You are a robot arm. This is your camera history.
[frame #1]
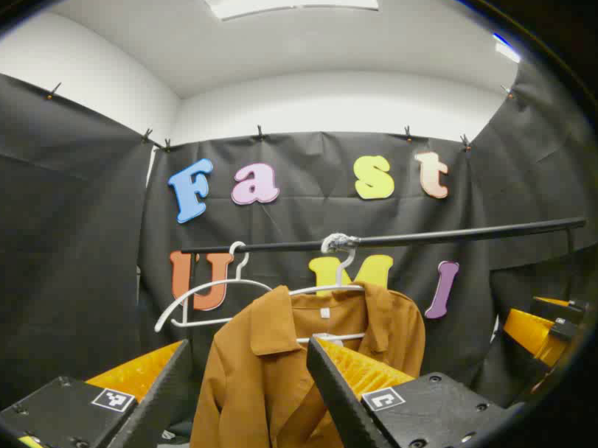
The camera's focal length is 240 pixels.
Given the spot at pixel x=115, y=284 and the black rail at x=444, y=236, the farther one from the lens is the spot at pixel x=115, y=284.
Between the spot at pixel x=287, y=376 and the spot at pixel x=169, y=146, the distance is 138.8 cm.
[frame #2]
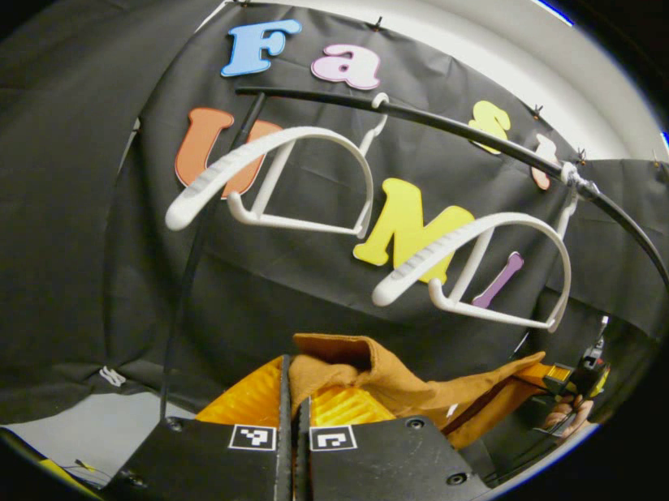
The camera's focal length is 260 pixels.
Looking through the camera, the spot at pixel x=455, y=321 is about 81.7 cm away.
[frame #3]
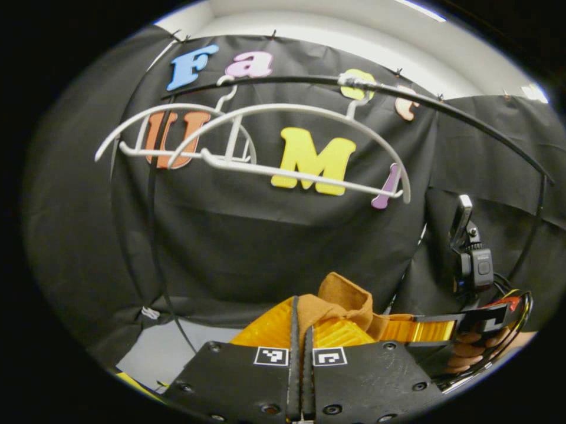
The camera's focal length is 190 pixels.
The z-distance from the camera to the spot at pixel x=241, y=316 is 93.8 cm.
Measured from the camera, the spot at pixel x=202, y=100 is 61.4 cm away.
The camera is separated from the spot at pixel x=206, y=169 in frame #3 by 68.3 cm.
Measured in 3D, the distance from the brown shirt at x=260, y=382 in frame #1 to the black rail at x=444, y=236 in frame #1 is 33.5 cm.
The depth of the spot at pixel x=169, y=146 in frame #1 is 115.9 cm.
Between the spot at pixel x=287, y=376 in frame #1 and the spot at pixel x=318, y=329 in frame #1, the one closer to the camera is the spot at pixel x=287, y=376 in frame #1.
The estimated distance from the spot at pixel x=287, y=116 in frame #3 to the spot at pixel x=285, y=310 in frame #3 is 76.8 cm.
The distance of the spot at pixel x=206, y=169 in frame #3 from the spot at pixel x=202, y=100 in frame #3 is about 35.4 cm.
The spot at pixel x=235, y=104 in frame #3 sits 64.1 cm from the camera.
